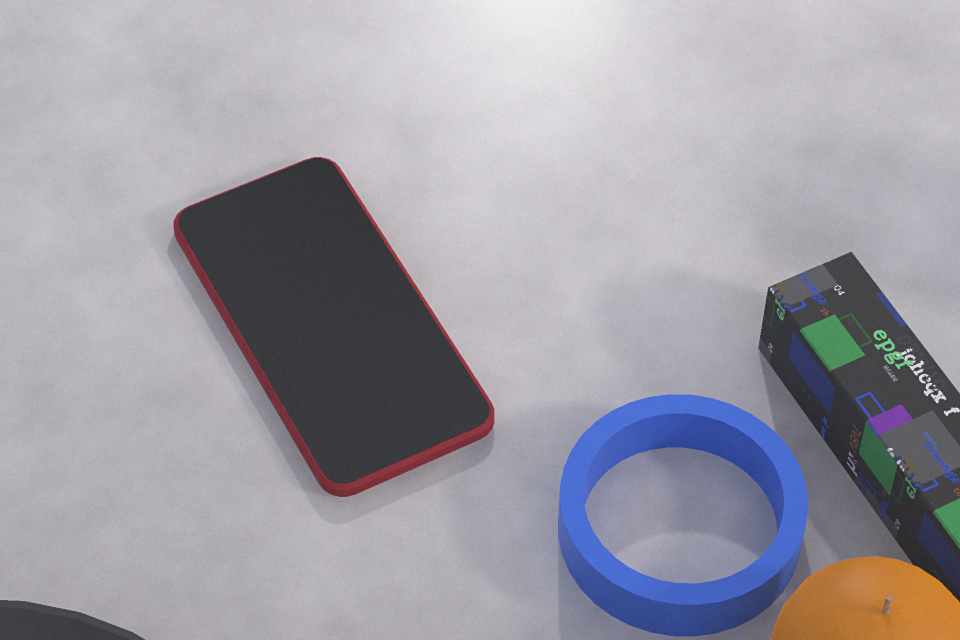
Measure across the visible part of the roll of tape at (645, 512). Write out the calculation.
Actual span ≈ 9.3 cm
Opposite edges: (559, 505), (805, 525)
Span in pixels = √((805 - 559)² + (525 - 505)²) = 247 px
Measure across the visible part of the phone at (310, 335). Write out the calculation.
Actual span ≈ 7.7 cm
Opposite edges: (253, 369), (410, 278)
Span in pixels = √((410 - 253)² + (369 - 278)²) = 181 px
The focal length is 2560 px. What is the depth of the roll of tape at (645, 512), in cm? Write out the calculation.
Depth = focal length × actual span / span in pixels = 2560 × 9.3 / 247 = 96.4 cm
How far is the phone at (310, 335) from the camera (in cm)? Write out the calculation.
Depth = focal length × actual span / span in pixels = 2560 × 7.7 / 181 = 108.9 cm
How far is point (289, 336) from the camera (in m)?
1.032
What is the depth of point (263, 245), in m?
1.059
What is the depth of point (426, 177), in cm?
109.2
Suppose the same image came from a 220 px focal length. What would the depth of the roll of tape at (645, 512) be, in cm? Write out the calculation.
Depth = focal length × actual span / span in pixels = 220 × 9.3 / 247 = 8.3 cm
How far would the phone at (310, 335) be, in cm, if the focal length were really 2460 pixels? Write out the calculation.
Depth = focal length × actual span / span in pixels = 2460 × 7.7 / 181 = 104.7 cm
